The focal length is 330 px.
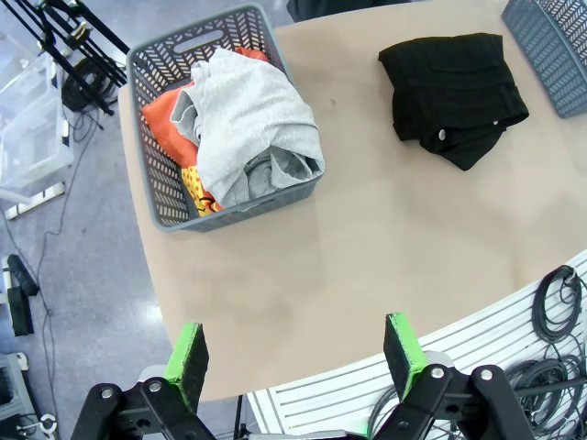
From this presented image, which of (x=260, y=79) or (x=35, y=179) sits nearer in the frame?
(x=260, y=79)

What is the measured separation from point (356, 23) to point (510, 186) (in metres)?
0.42

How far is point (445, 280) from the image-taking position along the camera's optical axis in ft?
1.59

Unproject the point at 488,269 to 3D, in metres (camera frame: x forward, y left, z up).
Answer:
(0.483, -0.328, -0.080)

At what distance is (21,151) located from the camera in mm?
1513

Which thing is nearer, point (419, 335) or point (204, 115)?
point (204, 115)

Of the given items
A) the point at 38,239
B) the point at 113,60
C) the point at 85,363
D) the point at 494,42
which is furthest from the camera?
the point at 113,60

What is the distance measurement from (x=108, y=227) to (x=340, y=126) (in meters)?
1.36

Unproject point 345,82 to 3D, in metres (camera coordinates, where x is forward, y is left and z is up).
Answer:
(0.534, -0.092, 0.242)

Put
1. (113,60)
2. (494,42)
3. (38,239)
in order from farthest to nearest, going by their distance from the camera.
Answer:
1. (113,60)
2. (38,239)
3. (494,42)

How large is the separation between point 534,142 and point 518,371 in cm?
49.7

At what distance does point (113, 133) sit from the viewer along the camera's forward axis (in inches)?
59.65

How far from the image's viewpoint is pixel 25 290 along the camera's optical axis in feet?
4.55

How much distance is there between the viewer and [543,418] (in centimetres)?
53.8

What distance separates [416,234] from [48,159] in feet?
5.66

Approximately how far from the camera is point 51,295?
1.43 meters

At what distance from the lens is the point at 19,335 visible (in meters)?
1.35

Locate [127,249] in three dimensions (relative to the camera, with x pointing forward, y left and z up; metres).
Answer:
(1.435, 0.775, -0.131)

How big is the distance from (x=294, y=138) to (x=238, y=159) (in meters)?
0.06

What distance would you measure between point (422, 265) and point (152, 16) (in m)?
2.02

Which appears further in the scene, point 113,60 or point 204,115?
point 113,60

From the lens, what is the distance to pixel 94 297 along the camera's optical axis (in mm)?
1417

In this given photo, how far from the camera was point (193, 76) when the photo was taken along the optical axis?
0.37 metres
